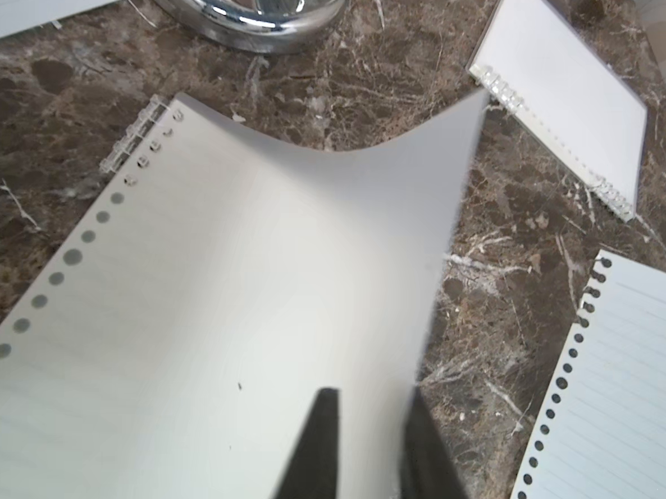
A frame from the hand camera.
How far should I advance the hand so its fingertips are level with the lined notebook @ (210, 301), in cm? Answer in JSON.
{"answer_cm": 7.9}
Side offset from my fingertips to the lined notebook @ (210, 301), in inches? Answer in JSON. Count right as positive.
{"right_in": -2.9}
